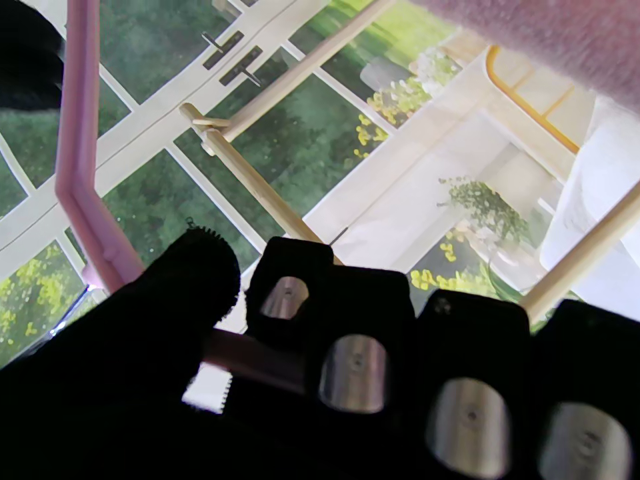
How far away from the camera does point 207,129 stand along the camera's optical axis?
1.112ft

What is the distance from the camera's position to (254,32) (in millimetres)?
525

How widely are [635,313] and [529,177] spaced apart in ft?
0.601

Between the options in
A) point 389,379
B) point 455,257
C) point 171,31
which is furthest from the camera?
point 171,31

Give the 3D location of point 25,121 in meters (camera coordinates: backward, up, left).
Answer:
(-0.551, 0.179, 0.444)

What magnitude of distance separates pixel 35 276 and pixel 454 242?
542 mm

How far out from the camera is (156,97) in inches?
20.69

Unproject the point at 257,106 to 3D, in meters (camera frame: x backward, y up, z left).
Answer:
(-0.358, 0.131, 0.061)

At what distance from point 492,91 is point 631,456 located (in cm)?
49.2

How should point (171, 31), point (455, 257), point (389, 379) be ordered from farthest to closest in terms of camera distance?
point (171, 31) → point (455, 257) → point (389, 379)

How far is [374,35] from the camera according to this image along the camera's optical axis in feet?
1.647

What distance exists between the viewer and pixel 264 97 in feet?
1.174

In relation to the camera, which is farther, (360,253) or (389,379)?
(360,253)

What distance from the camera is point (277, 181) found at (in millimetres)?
479

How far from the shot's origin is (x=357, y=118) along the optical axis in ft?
1.581

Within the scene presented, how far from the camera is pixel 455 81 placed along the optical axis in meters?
0.470

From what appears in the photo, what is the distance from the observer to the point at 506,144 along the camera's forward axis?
44.1 cm

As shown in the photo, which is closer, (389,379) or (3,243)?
(389,379)

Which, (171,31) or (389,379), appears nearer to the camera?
(389,379)

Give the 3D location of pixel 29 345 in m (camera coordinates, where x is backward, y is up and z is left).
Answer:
(-0.461, -0.132, 0.366)

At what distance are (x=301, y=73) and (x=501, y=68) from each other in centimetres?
27.6

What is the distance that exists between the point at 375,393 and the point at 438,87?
0.490 meters

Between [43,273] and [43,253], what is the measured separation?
27mm
